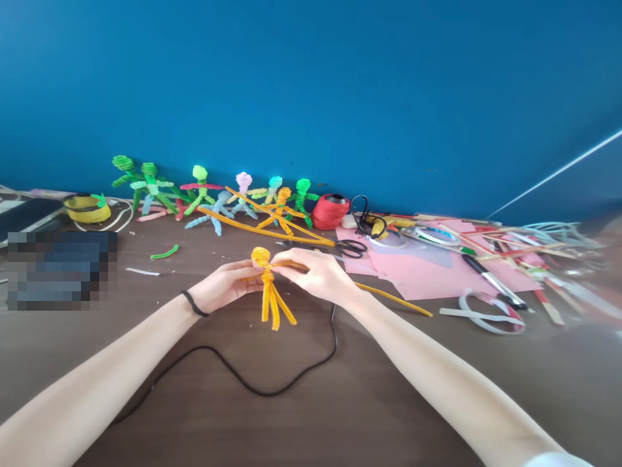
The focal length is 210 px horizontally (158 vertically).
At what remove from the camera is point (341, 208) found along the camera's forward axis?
1.434 feet

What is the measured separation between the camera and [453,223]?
59.8 cm

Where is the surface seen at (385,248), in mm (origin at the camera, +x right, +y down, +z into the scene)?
(152, 43, 479)

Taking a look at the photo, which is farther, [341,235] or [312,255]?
[341,235]

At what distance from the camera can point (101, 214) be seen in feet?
1.01

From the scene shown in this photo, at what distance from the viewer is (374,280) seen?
402 mm

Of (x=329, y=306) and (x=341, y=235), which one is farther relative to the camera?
(x=341, y=235)

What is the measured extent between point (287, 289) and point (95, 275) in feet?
0.99

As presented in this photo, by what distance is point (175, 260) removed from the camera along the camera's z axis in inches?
12.22

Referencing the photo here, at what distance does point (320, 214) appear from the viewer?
1.499ft

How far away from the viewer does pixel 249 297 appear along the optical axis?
0.30m

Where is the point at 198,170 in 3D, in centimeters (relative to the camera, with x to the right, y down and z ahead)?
(-20.5, -15.5, 34.9)

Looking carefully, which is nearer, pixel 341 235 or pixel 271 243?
pixel 271 243

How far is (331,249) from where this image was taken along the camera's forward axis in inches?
16.81

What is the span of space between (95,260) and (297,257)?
318 mm

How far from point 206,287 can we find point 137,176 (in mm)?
324

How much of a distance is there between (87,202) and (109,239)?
0.13 m

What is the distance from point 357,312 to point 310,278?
75 millimetres

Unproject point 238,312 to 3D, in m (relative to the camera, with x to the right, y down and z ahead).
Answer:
(-0.101, 0.147, 0.275)

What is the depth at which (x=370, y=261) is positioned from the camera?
43.4cm

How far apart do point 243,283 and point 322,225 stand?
25.1 centimetres
